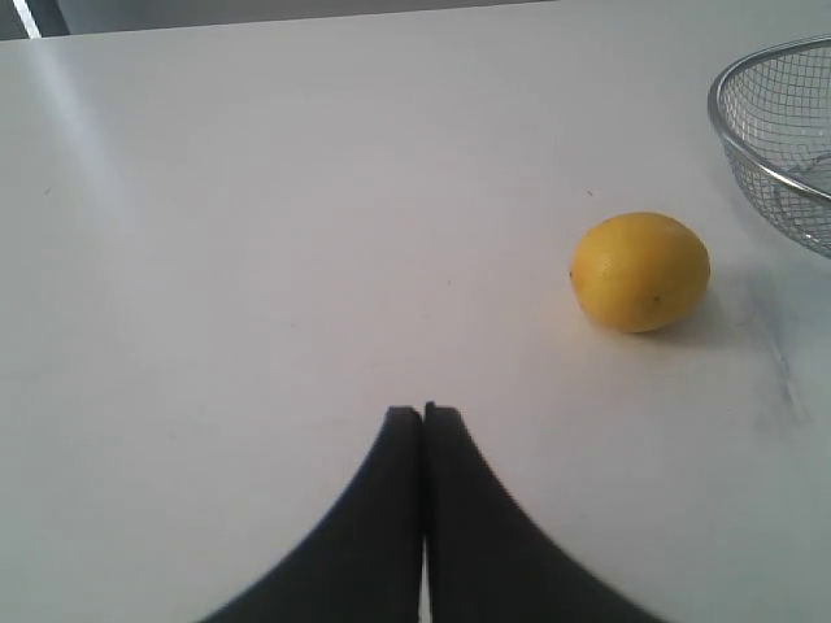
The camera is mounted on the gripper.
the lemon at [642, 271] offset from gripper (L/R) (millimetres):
right: 96
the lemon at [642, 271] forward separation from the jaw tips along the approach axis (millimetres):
157
